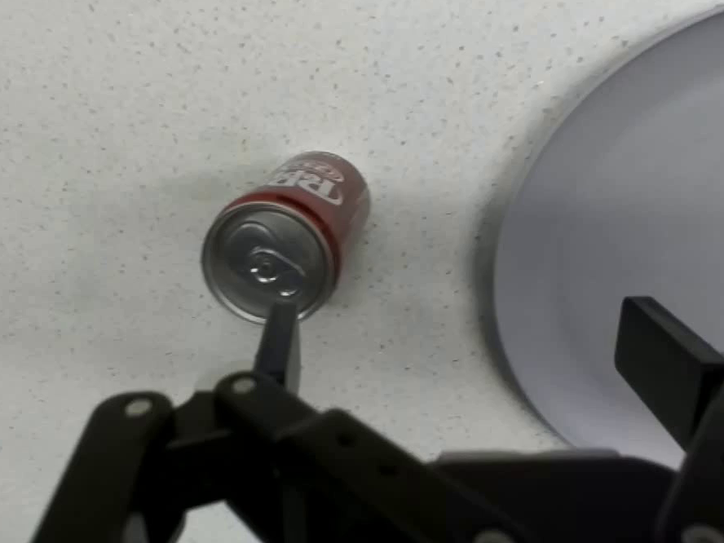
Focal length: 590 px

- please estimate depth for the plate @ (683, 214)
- about 30.2 cm
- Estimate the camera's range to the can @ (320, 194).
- about 25.0 cm
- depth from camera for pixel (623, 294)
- about 32.1 cm
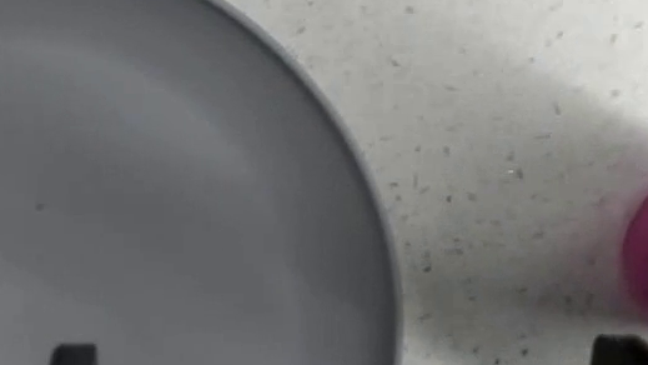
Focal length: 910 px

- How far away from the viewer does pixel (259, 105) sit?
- about 30.1 cm
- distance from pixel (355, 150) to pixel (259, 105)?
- about 3.5 cm
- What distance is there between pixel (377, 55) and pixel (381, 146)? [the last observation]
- about 3.0 cm
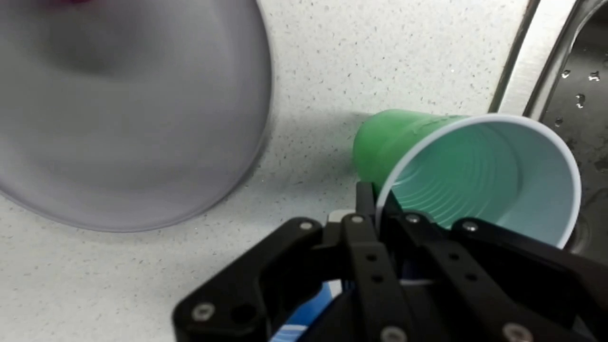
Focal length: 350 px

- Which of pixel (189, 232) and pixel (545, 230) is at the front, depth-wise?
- pixel (545, 230)
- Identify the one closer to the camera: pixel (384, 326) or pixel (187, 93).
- pixel (384, 326)
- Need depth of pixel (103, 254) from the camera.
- about 32.2 cm
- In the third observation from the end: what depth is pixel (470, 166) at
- about 31.2 cm
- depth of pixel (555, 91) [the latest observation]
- about 28.0 cm
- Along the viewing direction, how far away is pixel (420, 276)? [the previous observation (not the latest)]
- about 32.0 cm
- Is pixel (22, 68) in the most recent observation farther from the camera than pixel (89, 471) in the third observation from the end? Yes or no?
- yes
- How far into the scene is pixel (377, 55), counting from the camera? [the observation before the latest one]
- about 30.5 cm
